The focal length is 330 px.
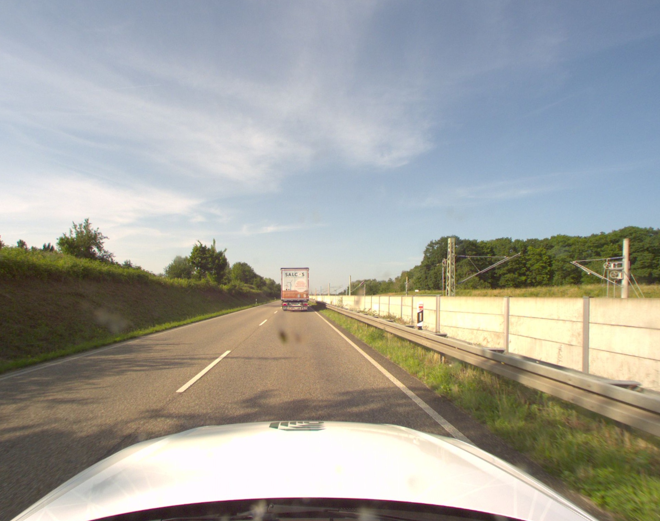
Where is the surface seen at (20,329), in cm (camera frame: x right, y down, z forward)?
(-1044, 223, 989)

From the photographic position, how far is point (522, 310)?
60.8 ft

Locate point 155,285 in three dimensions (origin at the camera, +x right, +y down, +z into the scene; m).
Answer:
(-15.02, 2.04, 26.90)

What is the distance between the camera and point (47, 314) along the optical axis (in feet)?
38.4

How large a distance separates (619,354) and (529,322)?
4.76m

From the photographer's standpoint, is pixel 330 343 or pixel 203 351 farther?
pixel 330 343

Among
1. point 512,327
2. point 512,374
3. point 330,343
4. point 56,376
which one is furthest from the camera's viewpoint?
point 512,327

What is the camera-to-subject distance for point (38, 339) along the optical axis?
10.0 metres

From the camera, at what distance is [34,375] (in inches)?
223

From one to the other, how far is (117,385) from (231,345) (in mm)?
4513

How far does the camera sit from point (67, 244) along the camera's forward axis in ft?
109

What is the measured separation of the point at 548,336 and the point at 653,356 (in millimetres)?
4585

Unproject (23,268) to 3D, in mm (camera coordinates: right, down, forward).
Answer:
(-13207, 288, 12930)

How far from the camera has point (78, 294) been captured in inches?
599

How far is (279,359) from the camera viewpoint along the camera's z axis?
7.56 meters

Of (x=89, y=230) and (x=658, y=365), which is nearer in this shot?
(x=658, y=365)

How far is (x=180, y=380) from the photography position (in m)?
5.60

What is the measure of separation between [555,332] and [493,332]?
13.9ft

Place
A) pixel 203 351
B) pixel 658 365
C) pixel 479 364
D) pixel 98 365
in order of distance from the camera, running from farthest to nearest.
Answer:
1. pixel 658 365
2. pixel 203 351
3. pixel 98 365
4. pixel 479 364

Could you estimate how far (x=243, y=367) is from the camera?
6.74 meters

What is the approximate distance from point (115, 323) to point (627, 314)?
2120 centimetres

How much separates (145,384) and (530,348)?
59.7 ft
